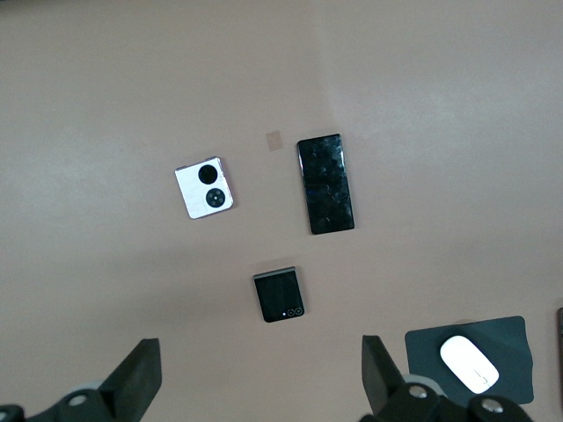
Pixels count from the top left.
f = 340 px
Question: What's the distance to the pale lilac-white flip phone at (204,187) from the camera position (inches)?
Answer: 22.1 in

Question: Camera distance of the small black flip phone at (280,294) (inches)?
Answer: 22.5 in

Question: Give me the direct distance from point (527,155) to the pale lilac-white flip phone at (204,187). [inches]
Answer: 20.9 in

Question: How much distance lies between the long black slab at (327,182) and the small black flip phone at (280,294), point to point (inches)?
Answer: 8.0 in

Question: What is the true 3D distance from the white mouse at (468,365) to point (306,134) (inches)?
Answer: 18.5 in

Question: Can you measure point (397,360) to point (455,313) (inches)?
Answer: 5.1 in

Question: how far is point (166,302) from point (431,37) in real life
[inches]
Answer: 24.4 in

